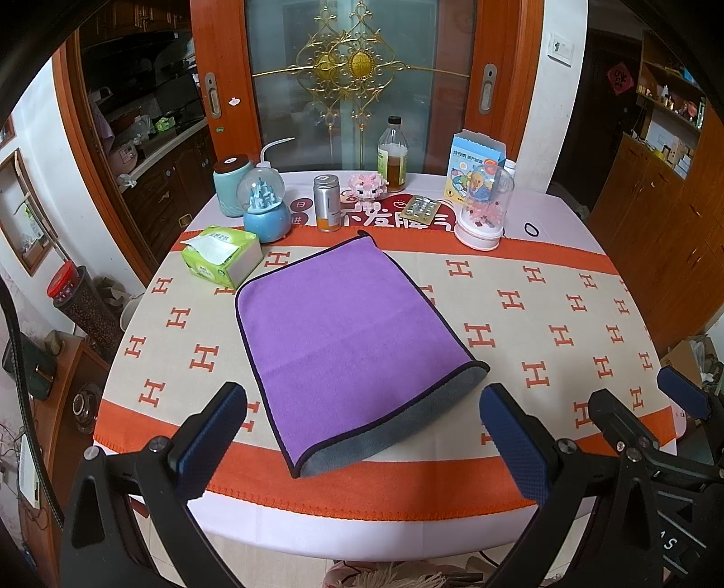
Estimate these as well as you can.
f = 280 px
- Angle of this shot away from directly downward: 40 deg
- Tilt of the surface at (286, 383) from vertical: 89 deg
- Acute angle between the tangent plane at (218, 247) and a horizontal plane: 6 deg
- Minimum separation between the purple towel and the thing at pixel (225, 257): 0.010 meters
